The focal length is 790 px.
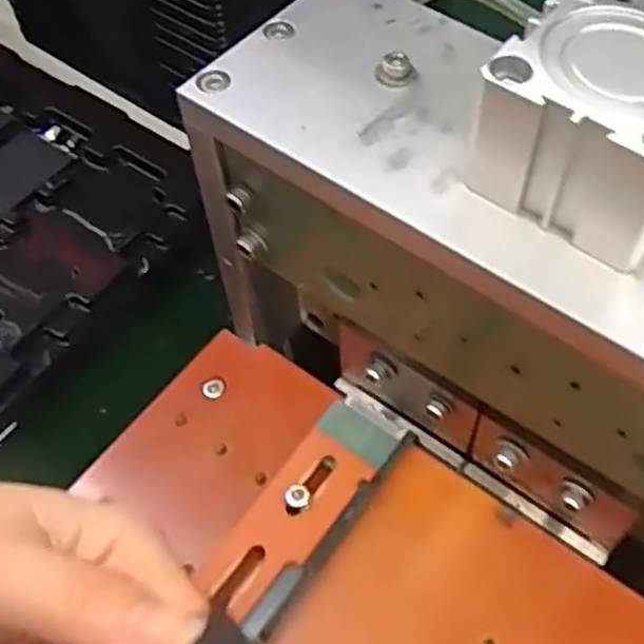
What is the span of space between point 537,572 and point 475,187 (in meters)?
0.154

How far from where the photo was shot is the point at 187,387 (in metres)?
0.333

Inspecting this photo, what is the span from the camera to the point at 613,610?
284mm

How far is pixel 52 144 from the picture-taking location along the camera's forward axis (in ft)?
1.707

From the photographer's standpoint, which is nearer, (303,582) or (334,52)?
(334,52)

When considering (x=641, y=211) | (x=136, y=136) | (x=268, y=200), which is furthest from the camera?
(x=136, y=136)

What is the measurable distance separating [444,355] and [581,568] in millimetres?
102

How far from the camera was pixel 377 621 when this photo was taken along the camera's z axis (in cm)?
28.6

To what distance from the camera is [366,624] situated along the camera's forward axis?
285mm

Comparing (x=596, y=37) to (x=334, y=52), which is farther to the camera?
(x=334, y=52)

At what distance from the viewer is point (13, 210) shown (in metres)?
0.492

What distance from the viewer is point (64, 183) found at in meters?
0.501

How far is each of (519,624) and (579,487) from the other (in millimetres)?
54

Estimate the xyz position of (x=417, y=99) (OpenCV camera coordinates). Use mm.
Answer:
(28, -66, 229)

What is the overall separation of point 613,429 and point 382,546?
105 mm

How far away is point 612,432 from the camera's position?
22.3 centimetres

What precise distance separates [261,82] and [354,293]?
0.246ft

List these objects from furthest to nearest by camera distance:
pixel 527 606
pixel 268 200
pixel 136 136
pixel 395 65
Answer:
pixel 136 136
pixel 527 606
pixel 268 200
pixel 395 65

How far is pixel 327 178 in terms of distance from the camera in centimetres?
21.8

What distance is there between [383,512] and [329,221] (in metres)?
0.115

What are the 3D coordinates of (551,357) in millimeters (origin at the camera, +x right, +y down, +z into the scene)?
(63, 10, 215)

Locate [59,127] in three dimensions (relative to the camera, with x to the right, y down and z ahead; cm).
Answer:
(-16.6, -12.7, 52.4)

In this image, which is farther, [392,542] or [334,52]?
[392,542]
